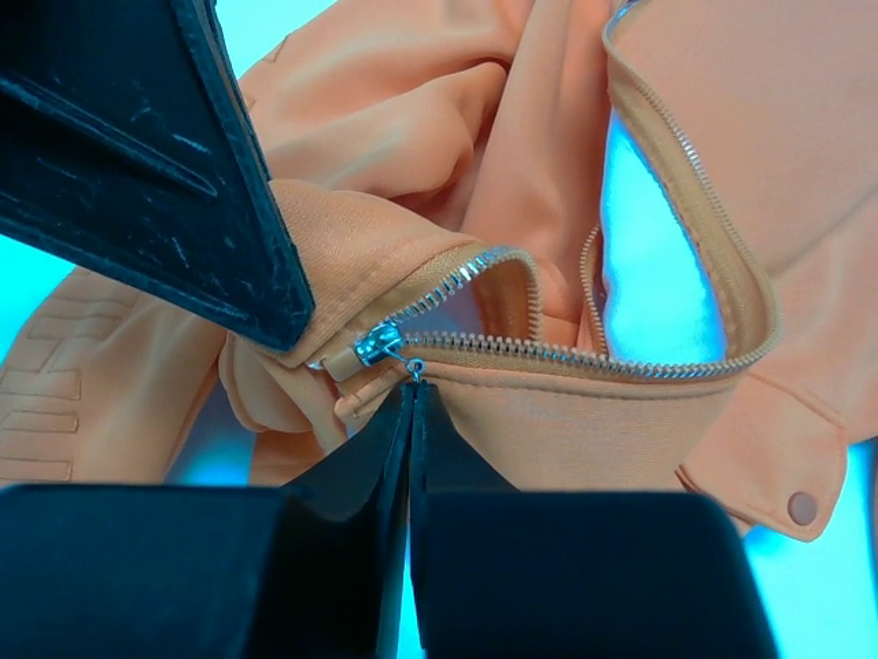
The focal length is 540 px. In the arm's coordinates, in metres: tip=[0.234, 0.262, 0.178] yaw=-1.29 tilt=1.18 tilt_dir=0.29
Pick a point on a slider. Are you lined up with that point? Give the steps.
Slider: at (368, 348)
Spot straight below the gripper: (429, 441)
Error right in the image ≈ -0.013 m
Error up in the image ≈ 0.011 m
Image right, in the arm's axes = (cos(yaw), sin(yaw)) = (cos(-1.29), sin(-1.29)) = (0.277, -0.961)
Image up, in the arm's axes = (-sin(yaw), cos(yaw)) = (0.961, 0.277)
Move = error right · image right + error up · image up = -0.013 · (0.277, -0.961) + 0.011 · (0.961, 0.277) = (0.007, 0.016) m
Goal = tip + move = (0.234, 0.262) + (0.007, 0.016) = (0.241, 0.278) m
Length of the move = √(0.007² + 0.016²) = 0.017 m
Lined up (within 0.02 m)? 0.017 < 0.02, so yes
